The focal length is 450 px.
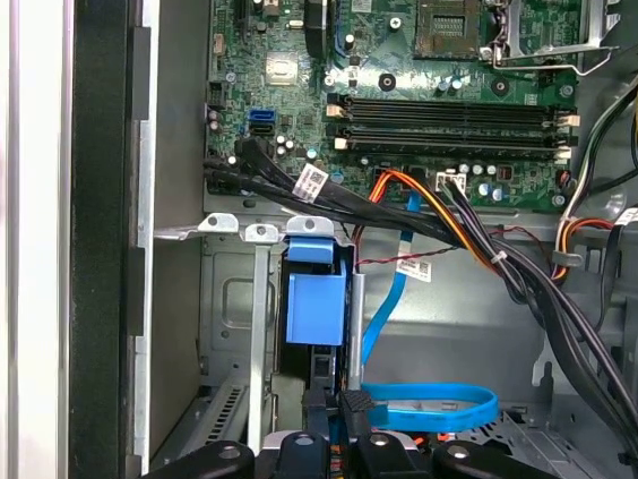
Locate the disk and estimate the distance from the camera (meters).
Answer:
(316, 301), 0.168 meters

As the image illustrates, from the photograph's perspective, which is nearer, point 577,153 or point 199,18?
point 199,18

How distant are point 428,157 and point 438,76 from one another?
0.183 feet

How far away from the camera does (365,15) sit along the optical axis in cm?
29.9

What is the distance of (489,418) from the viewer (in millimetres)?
177

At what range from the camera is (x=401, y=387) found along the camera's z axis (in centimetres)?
17.8

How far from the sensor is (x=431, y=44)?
0.299 meters

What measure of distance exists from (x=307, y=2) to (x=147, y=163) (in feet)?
0.441

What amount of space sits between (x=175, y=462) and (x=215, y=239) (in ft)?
0.750

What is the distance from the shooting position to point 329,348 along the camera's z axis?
0.173 metres

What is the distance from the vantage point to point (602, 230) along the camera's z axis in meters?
0.262

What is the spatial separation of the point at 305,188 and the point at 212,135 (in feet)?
0.327

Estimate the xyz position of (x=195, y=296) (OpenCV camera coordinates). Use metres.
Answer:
(-0.085, 0.039, 0.305)

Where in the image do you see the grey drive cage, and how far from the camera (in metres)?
(230, 301), 0.322 metres

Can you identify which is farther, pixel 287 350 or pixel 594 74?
pixel 594 74

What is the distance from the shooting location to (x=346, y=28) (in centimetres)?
30.0

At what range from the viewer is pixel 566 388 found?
269mm

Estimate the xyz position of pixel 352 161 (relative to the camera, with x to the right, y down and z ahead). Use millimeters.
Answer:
(22, -52, 301)

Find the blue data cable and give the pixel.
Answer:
[432,420]
